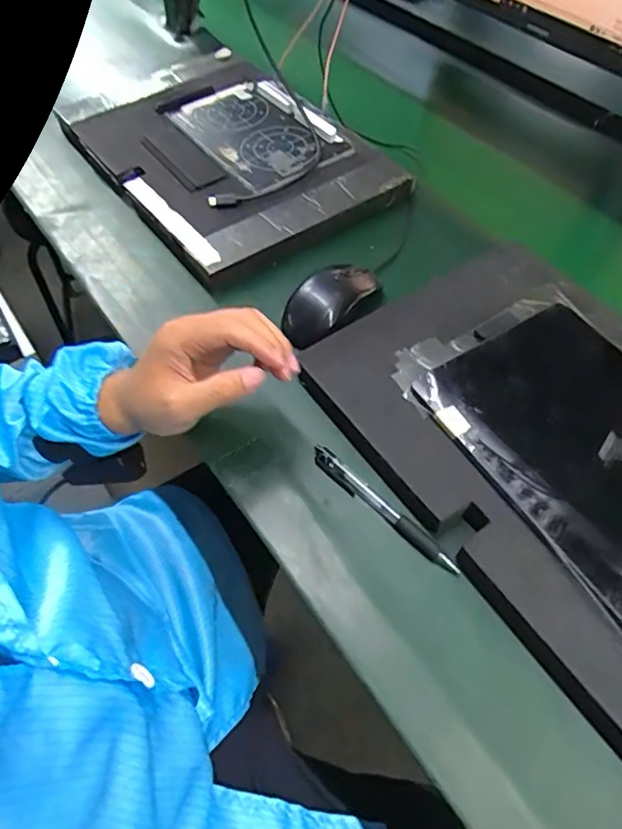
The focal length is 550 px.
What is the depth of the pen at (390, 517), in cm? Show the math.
Edge pixels: (314, 450), (459, 575)
Real size across the line of sight ≈ 14.3 cm
Size in pixels = √((459 - 314)² + (575 - 450)²) = 191 px
Distance = focal length · real size / size in pixels = 550 · 14.3 / 191 = 41.2 cm
